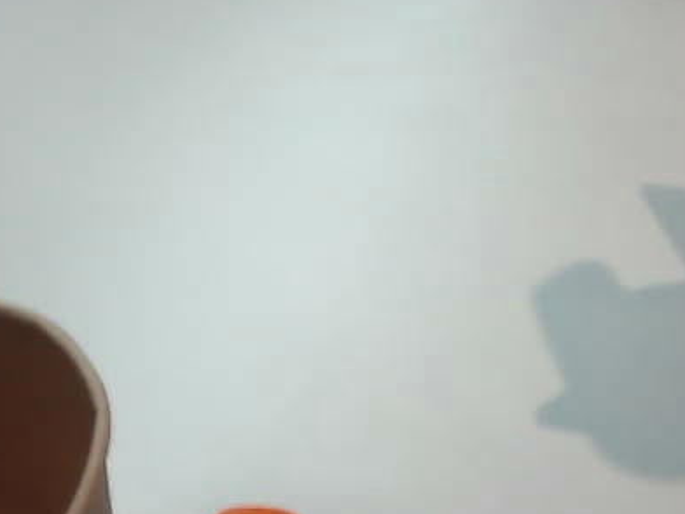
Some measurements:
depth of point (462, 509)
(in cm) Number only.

22.2

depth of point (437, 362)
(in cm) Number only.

25.8

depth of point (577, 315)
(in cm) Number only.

27.3

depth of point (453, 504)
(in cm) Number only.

22.3

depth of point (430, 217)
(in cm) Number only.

30.8

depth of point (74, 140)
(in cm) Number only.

33.8

